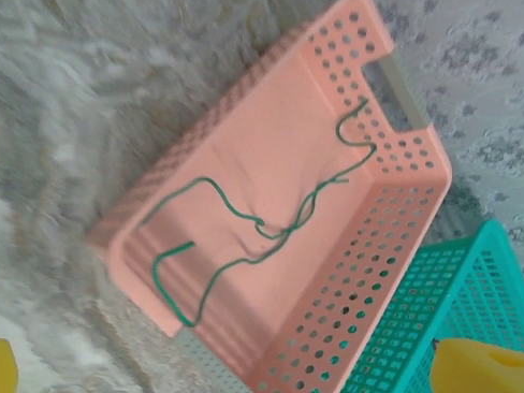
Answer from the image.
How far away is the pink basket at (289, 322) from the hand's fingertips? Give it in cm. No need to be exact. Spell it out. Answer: Thirty-one centimetres
